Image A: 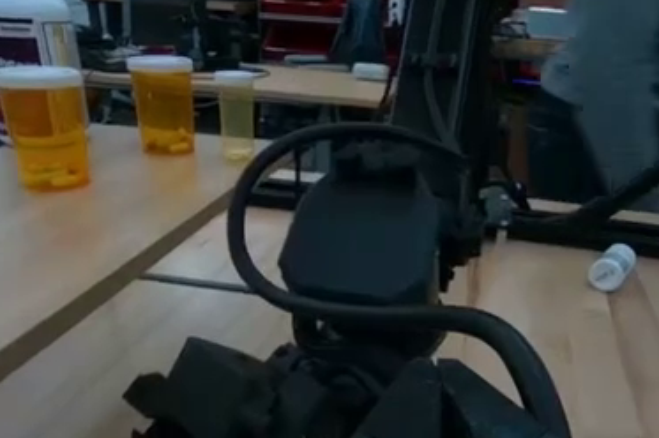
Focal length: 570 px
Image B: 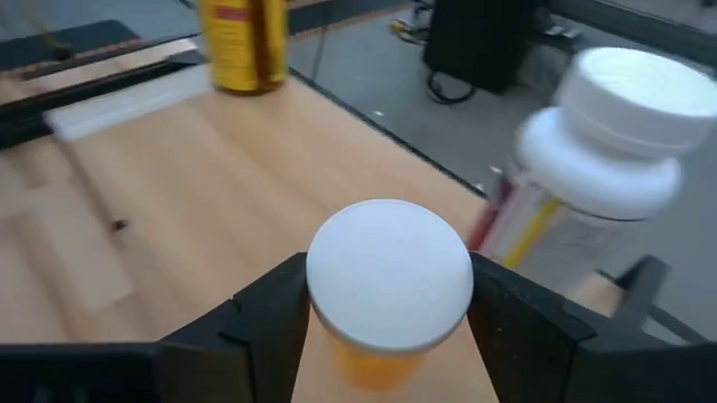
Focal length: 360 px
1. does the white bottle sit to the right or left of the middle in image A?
left
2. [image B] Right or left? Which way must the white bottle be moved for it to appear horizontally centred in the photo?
left
